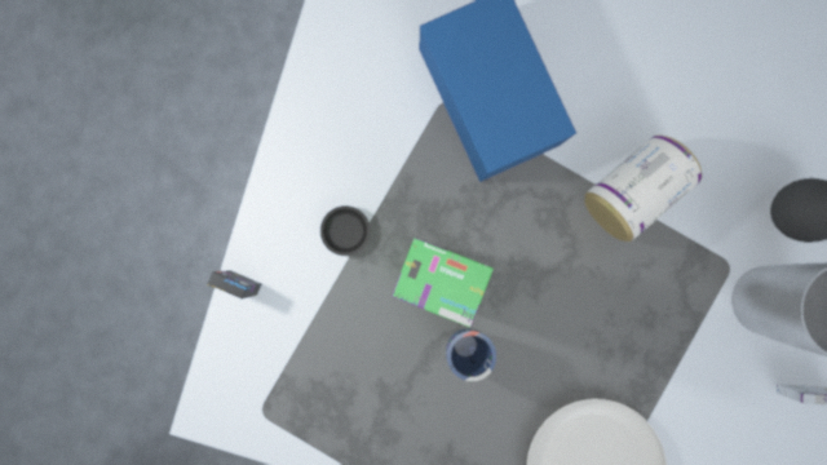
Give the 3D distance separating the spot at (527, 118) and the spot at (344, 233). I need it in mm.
252
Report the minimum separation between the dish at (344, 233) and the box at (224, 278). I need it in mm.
89
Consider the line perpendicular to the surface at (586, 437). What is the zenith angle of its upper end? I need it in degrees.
0
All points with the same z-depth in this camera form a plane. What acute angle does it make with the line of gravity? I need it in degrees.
88
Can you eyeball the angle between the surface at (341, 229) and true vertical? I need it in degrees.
90
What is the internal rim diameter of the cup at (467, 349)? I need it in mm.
45
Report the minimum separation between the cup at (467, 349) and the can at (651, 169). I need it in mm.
191
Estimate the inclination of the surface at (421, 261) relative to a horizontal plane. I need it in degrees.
0
